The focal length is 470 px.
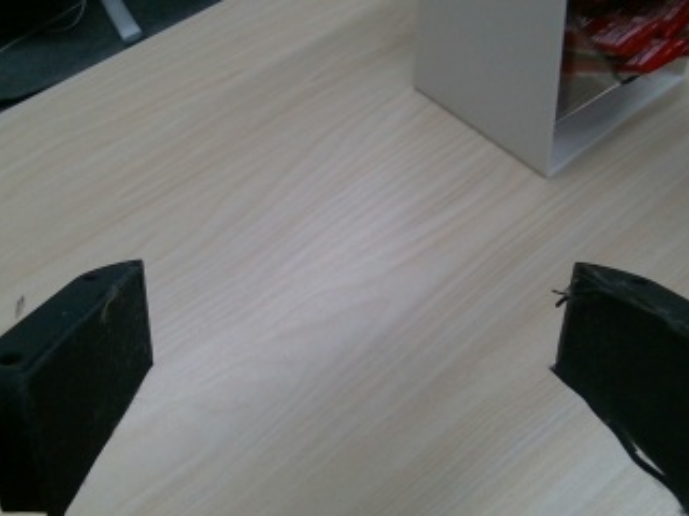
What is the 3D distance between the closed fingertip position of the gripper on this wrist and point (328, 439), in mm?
146

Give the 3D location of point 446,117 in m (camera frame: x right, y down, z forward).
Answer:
(0.073, -0.102, 0.343)

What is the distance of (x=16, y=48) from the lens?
1.545m

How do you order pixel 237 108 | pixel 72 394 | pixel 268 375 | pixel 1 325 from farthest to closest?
1. pixel 237 108
2. pixel 1 325
3. pixel 268 375
4. pixel 72 394

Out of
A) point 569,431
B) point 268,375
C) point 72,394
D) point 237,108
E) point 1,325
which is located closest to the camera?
point 72,394

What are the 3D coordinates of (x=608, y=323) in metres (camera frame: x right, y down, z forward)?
(0.046, 0.011, 0.084)

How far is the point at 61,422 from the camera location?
0.064 metres

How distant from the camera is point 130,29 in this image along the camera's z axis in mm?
1471

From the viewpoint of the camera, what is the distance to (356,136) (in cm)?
34.1

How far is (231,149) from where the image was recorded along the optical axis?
34.6 cm

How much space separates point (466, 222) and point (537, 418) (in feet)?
0.391

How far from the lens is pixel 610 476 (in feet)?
0.708

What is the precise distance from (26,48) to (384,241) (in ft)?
6.021

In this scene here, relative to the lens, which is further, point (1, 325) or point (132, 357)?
point (1, 325)

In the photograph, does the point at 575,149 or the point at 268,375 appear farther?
the point at 575,149

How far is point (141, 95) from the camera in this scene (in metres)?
0.390

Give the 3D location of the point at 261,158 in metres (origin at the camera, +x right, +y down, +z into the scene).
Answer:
(-0.061, -0.074, 0.338)

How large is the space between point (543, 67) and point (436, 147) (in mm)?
87

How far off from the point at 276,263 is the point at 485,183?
14.4 cm

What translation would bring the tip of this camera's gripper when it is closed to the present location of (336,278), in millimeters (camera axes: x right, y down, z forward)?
(-7, 6, 168)

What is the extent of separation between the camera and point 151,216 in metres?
0.318

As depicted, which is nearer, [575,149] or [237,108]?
[575,149]

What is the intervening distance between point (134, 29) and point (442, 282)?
5.259ft

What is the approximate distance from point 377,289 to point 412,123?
138mm

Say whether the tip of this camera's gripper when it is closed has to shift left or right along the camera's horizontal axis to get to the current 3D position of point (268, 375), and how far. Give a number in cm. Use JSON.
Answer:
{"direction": "left", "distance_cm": 4.4}

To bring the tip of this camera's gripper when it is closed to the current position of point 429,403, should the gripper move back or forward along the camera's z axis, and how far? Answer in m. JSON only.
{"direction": "forward", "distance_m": 0.125}

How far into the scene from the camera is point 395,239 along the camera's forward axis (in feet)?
0.956
